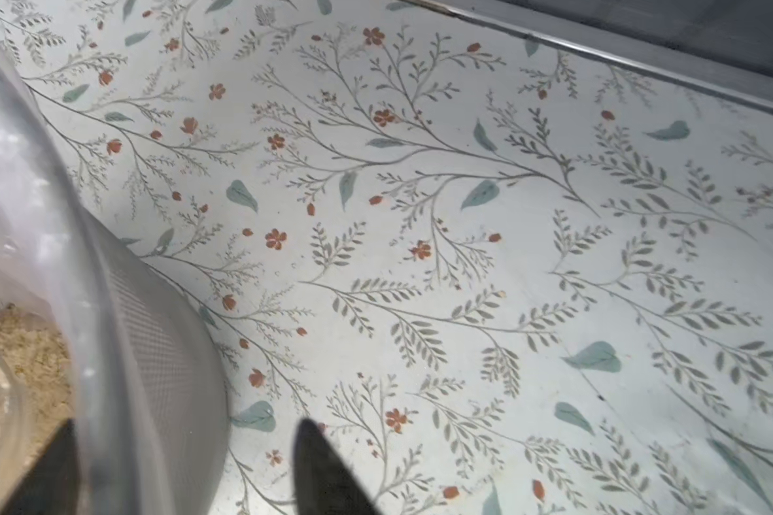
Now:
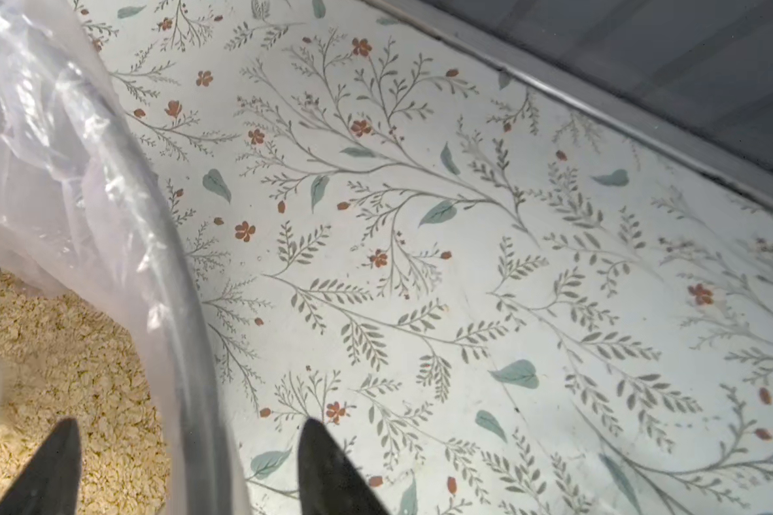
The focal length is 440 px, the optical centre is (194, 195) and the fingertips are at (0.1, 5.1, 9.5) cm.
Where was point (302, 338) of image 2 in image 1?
[350, 344]
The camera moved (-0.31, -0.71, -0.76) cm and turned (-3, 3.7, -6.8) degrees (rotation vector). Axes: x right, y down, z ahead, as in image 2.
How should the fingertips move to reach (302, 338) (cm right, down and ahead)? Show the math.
In image 1: (350, 344)
Lens distortion: small
Without the rotation = (350, 344) rotated by (3, -3.7, 6.8) degrees = (300, 331)
Disparity in y = 331 - 338 = -7 px, too small to triangulate
Depth: about 34.2 cm
Right of the camera: about 8.4 cm
Down from the camera: about 10.4 cm
From the fingertips = (right, down, depth) - fingertips = (8.4, 10.4, 34.2) - (0.1, 5.1, 9.5) = (8.3, 5.3, 24.7) cm
Between the fingers? no
